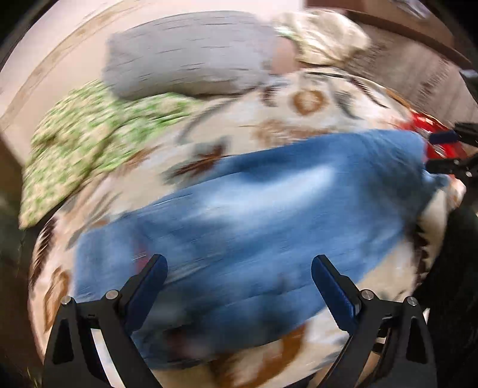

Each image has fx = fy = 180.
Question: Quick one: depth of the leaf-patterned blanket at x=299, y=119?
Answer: Its depth is about 0.351 meters.

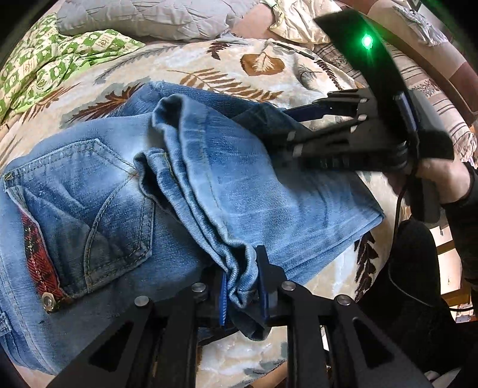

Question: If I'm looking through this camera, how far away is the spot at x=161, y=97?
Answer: 0.137 meters.

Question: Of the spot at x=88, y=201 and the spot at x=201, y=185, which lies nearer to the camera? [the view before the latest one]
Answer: The spot at x=201, y=185, I think.

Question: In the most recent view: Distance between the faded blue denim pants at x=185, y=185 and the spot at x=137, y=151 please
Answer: Around 0.059 meters, point to point.

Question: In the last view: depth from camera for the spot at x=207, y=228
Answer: Depth: 0.097 meters.

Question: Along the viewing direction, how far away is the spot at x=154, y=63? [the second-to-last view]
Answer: I'd say 0.364 meters.

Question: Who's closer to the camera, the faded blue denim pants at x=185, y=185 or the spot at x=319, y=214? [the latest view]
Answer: The faded blue denim pants at x=185, y=185 is nearer the lens.

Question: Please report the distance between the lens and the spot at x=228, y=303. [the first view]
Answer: Roughly 0.141 meters from the viewpoint.

